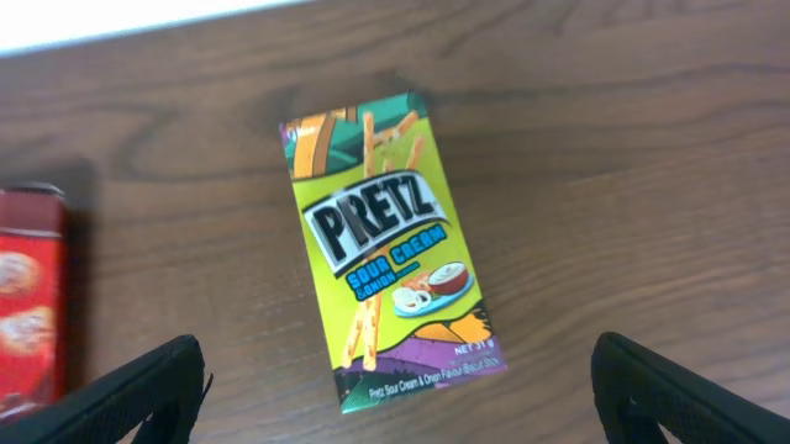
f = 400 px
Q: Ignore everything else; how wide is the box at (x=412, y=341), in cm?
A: 7.5 cm.
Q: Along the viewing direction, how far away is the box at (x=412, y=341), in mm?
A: 185 mm.
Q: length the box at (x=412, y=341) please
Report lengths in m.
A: 0.147 m.
